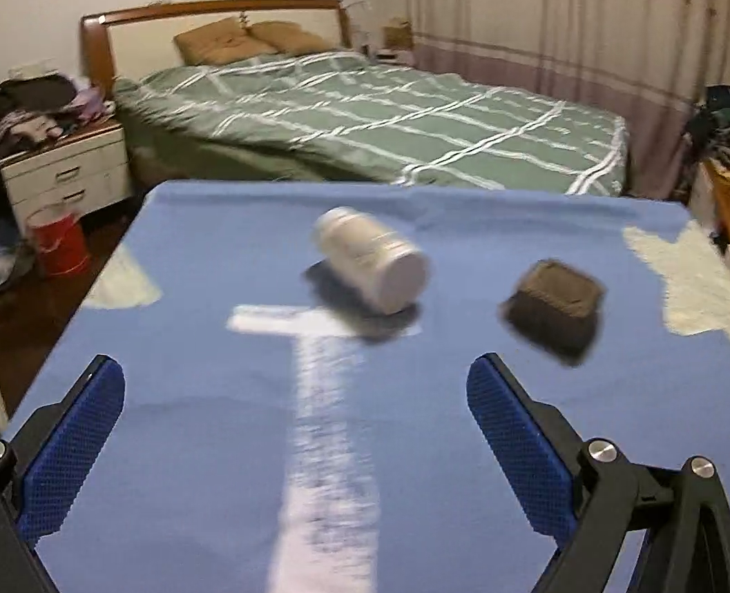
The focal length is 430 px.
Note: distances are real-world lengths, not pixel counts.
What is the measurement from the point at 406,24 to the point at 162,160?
2.556 m

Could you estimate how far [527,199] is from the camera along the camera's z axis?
406mm

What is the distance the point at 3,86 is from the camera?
110.2cm

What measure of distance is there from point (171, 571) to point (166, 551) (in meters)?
0.010

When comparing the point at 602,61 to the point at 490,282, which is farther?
the point at 602,61

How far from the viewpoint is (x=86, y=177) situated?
58.39 inches

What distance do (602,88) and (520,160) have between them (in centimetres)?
204.1

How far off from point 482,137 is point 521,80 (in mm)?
1940

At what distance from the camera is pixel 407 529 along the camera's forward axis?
0.565 ft

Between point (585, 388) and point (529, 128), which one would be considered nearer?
point (585, 388)

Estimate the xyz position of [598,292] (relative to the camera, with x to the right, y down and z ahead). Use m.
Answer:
(0.172, 0.002, 0.278)

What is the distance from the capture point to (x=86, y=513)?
15.0 centimetres

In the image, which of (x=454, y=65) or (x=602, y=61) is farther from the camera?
(x=454, y=65)

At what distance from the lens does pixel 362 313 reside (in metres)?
0.289

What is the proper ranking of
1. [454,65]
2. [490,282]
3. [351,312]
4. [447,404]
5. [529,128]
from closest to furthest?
[447,404] → [351,312] → [490,282] → [529,128] → [454,65]

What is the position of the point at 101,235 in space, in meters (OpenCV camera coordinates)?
(-1.193, -0.261, 1.661)

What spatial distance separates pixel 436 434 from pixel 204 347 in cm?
14.8

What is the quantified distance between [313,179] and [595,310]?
891 mm

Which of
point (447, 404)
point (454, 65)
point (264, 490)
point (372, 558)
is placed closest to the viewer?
point (372, 558)

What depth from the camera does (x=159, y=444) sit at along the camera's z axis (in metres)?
0.191

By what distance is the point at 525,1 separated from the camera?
2.355 meters

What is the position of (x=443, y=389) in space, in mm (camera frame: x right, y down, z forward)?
(47, 54, 241)

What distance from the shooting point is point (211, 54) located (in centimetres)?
179.4
